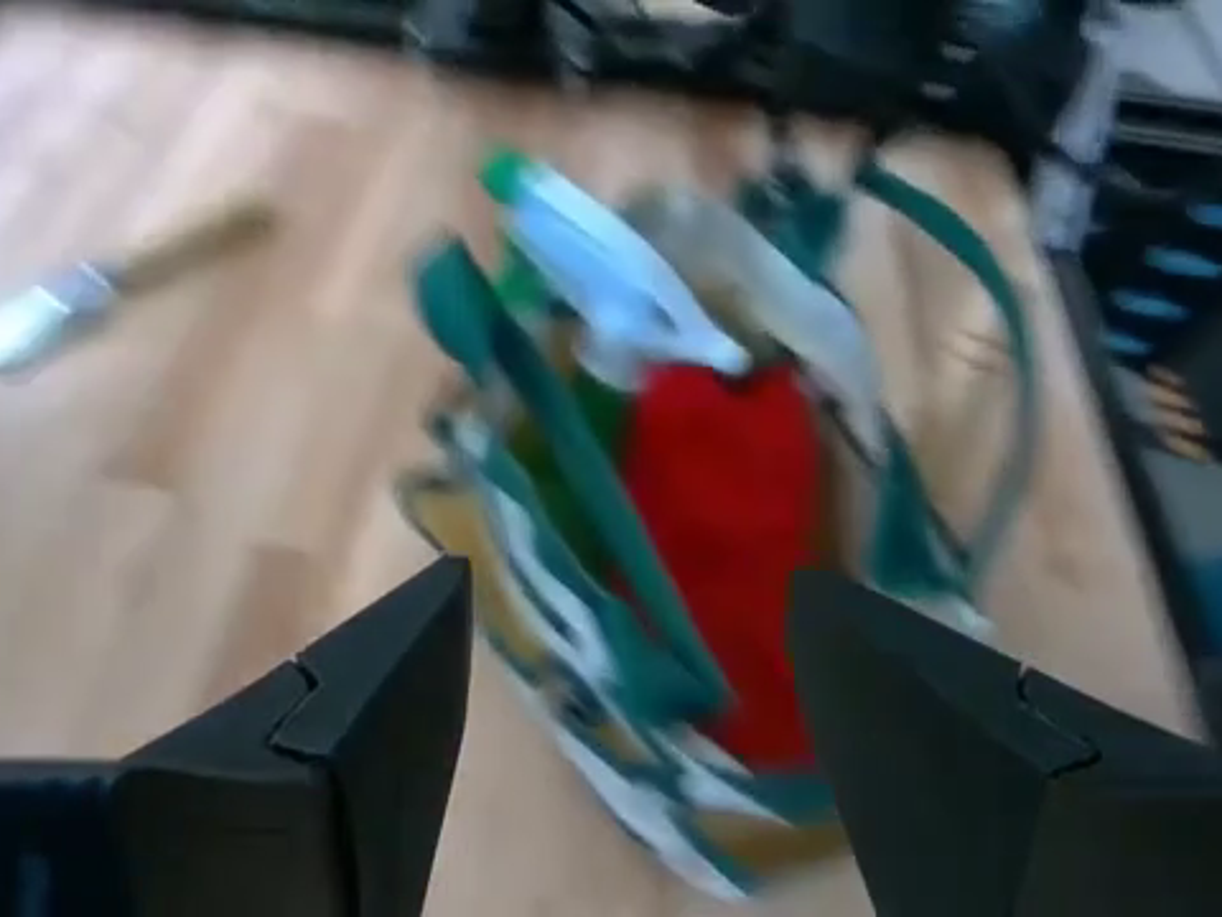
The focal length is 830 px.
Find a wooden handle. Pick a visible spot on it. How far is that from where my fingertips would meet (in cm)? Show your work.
Where the fingertips would meet: at (632, 611), depth ≈ 11.0 cm
Wooden handle: at (240, 220), depth ≈ 48.1 cm
Ahead = object depth - fingertip depth = 48.1 - 11.0 = 37.1 cm
Right of the fingertips ≈ -19.5 cm
Down from the fingertips ≈ -16.3 cm
Total distance = √(ahead² + right² + down²) = √(37.1² + (-19.5)² + (-16.3)²) = 45.0 cm
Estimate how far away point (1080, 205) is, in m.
0.53
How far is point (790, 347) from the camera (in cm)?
27.1
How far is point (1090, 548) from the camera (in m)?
0.40
